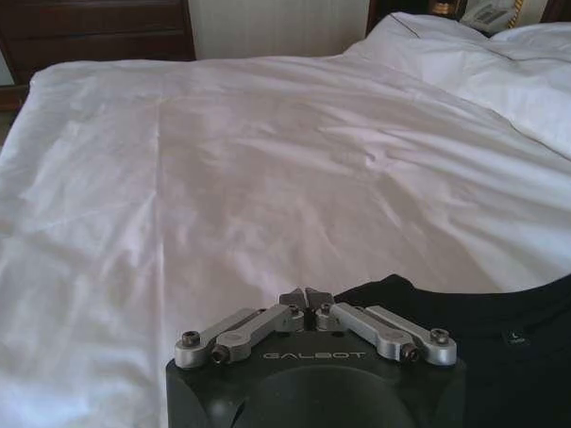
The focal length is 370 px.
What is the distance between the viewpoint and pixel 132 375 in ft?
1.06

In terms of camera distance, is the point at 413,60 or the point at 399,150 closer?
the point at 399,150

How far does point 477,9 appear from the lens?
183.4cm

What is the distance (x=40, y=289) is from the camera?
16.38 inches

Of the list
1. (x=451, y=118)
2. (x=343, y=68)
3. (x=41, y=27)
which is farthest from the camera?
(x=41, y=27)

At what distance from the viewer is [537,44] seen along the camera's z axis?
4.445 ft

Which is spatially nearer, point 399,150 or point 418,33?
point 399,150

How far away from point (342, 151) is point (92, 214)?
431 millimetres

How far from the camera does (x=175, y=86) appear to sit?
98.6cm

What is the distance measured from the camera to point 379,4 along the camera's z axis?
3031 mm

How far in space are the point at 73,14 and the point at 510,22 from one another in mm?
2396

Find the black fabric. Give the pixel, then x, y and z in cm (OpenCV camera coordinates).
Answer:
[508,313], at (22.5, 10.1, 37.4)

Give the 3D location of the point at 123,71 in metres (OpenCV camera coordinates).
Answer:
(-0.473, -0.417, 1.073)

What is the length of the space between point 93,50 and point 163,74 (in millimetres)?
1636

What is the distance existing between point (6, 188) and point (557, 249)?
83.0 cm

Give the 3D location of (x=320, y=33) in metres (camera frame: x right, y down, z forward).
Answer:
(0.298, -1.543, 3.163)

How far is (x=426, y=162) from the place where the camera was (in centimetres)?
64.4

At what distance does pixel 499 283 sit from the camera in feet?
1.45
